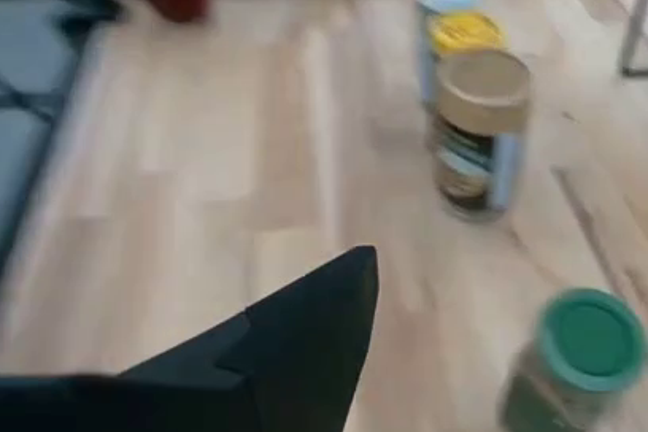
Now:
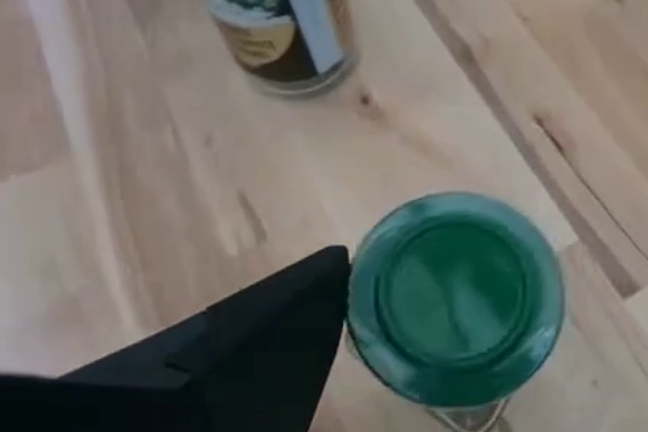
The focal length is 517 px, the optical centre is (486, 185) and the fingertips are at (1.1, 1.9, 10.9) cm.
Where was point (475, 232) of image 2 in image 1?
[606, 313]
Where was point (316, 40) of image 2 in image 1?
[501, 190]
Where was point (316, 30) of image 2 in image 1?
[502, 185]
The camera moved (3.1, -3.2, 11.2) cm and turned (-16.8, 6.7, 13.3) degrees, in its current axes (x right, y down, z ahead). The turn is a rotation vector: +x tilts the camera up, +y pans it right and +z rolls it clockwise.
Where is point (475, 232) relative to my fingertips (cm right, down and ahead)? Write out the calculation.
Same point in image 1: (606, 313)
Lens distortion: small
Without the rotation = (606, 313) rotated by (16.8, -6.7, -13.3) degrees = (550, 136)
Shift in y = 136 - 232 = -96 px
Pixels from centre = 136 - 185 = -49 px
Depth = (focal length * move down - pixels from centre * move ahead) / shift = (517 * (-3.2) - (-49) * 11.2) / (-96) = (-1654.4 - (-548.8)) / (-96) = -1105.6 / (-96) = 11.5 cm
Right of the camera = (x - centre x) * depth / focal length = (475 - 486) * 11.5 / 517 = -0.2 cm
Down from the camera = (y - centre y) * depth / focal length = (232 - 185) * 11.5 / 517 = 1.0 cm
Offset = (right, down, depth) - fingertips = (-0.2, 1.0, 11.5) - (1.1, 1.9, 10.9) = (-1.3, -0.9, 0.6) cm
Would closing now pinch that exact spot? maybe
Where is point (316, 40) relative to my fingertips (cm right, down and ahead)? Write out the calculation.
Same point in image 1: (501, 190)
Lens distortion: small
Without the rotation = (501, 190) rotated by (16.8, -6.7, -13.3) degrees = (422, 39)
Shift in x = 422 - 316 = 106 px
Pixels from centre = 422 - 486 = -64 px
Depth = (focal length * move right - pixels from centre * move ahead) / shift = (517 * 3.1 - (-64) * 11.2) / 106 = (1602.7 - (-716.8)) / 106 = 2319.5 / 106 = 21.9 cm
Right of the camera = (x - centre x) * depth / focal length = (316 - 486) * 21.9 / 517 = -7.2 cm
Down from the camera = (y - centre y) * depth / focal length = (40 - 185) * 21.9 / 517 = -6.1 cm
Offset = (right, down, depth) - fingertips = (-7.2, -6.1, 21.9) - (1.1, 1.9, 10.9) = (-8.3, -8.0, 11.0) cm
Would closing now pinch that exact spot? no
